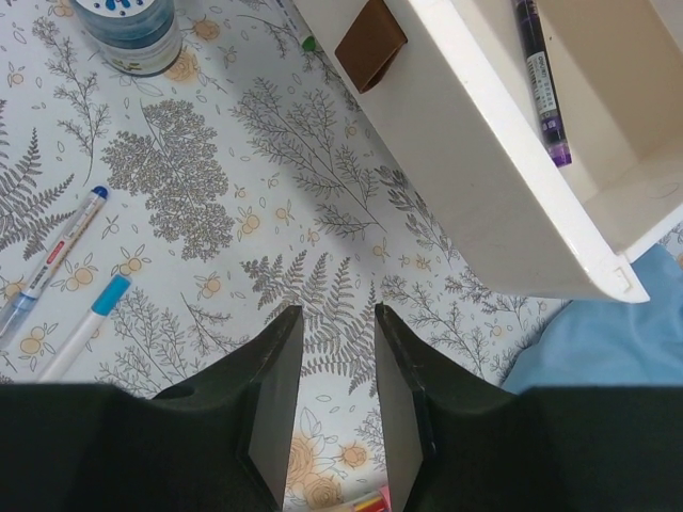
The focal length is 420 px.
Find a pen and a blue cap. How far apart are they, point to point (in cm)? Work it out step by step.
Pen: at (15, 312), depth ≈ 29.3 cm
Blue cap: at (120, 283), depth ≈ 31.2 cm
Difference in the image plane ≈ 6.8 cm
Depth difference = 31.2 - 29.3 = 1.9 cm
Straight-line distance = √(difference in the image plane² + depth difference²) = √(6.8² + 1.9²) = 7.1 cm
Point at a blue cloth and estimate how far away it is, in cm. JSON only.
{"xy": [599, 344], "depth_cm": 37.9}
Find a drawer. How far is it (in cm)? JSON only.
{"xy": [541, 229], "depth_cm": 15.0}
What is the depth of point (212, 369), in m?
0.09
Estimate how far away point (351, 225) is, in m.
0.36
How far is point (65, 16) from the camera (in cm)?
32.2
